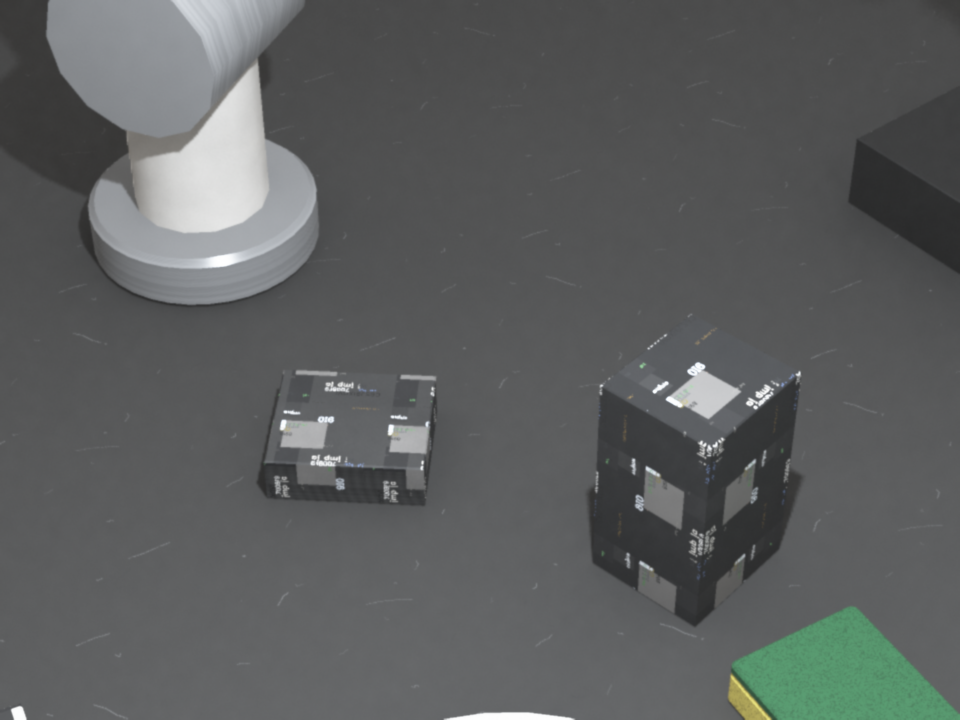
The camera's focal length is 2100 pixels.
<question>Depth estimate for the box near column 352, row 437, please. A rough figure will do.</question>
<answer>111cm</answer>
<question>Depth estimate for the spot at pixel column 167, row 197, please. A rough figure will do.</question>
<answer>122cm</answer>
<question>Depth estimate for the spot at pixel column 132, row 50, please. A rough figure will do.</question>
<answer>114cm</answer>
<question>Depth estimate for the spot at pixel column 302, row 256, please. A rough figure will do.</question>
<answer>126cm</answer>
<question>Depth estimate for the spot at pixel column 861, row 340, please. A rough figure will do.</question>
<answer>121cm</answer>
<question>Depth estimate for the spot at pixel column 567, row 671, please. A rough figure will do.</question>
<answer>103cm</answer>
